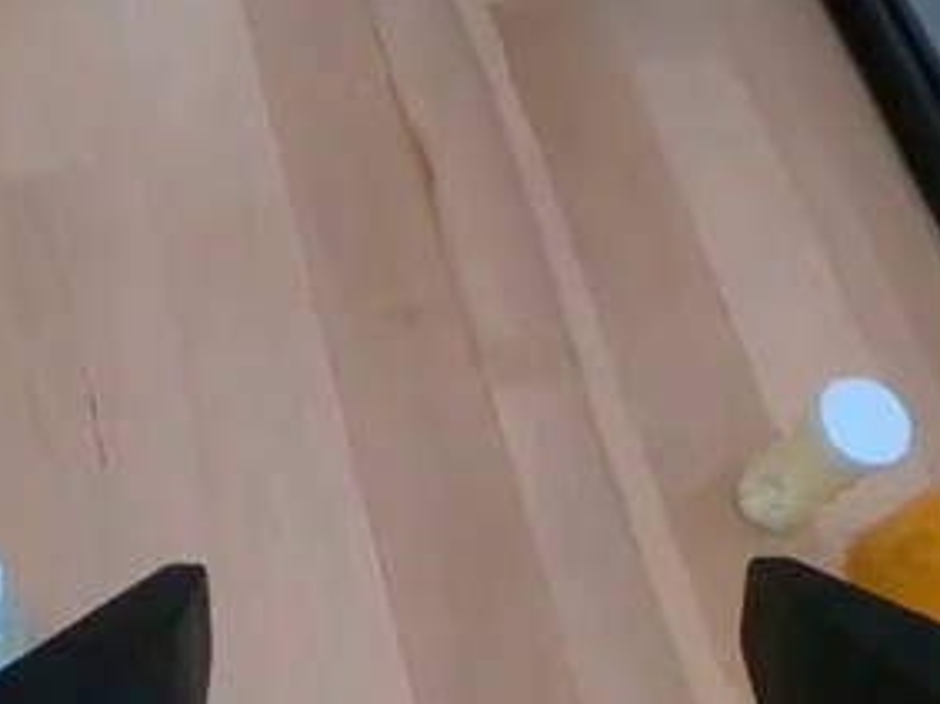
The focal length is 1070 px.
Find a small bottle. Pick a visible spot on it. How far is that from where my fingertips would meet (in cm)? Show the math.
Where the fingertips would meet: at (504, 612), depth ≈ 10.9 cm
Small bottle: at (851, 435), depth ≈ 29.3 cm
Ahead = object depth - fingertip depth = 29.3 - 10.9 = 18.4 cm
Right of the fingertips ≈ 11.3 cm
Down from the fingertips ≈ -1.7 cm
Distance = √(ahead² + right² + down²) = √(18.4² + 11.3² + (-1.7)²) = 21.7 cm
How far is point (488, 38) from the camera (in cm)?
41.4
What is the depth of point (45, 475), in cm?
31.7
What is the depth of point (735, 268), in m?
0.39
